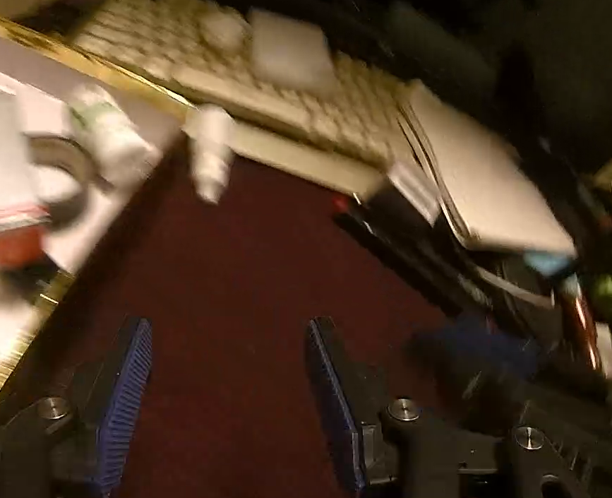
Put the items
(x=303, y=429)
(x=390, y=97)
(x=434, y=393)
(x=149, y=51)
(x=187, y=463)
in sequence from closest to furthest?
(x=187, y=463) < (x=303, y=429) < (x=434, y=393) < (x=149, y=51) < (x=390, y=97)

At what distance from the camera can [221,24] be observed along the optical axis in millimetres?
306

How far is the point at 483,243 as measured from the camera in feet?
1.020

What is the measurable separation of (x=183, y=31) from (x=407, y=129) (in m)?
0.208

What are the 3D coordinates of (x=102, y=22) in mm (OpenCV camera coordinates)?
(-149, -173, 273)

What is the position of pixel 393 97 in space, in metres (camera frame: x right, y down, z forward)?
(0.086, -0.141, 0.390)

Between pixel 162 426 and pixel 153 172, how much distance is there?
0.425 ft

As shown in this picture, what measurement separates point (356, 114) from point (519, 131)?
9.17 inches

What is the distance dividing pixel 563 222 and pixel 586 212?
29mm

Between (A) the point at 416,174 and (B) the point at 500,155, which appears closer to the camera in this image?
(A) the point at 416,174

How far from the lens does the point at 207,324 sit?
21.1 cm

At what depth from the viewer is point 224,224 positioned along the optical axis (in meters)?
0.256

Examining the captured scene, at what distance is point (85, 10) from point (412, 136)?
32.5cm

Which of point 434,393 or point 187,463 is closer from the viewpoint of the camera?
point 187,463

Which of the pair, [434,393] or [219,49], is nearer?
[434,393]

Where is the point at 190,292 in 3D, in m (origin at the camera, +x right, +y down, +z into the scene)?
(-0.058, 0.023, 0.217)

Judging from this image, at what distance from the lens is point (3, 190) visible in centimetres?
14.3

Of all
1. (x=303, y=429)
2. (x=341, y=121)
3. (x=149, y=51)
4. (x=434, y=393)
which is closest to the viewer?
(x=303, y=429)

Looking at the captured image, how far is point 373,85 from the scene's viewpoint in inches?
15.17

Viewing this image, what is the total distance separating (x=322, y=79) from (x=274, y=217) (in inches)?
5.23

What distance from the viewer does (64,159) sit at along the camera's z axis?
0.212 m

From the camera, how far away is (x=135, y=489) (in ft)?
0.485

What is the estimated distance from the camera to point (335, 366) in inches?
3.78
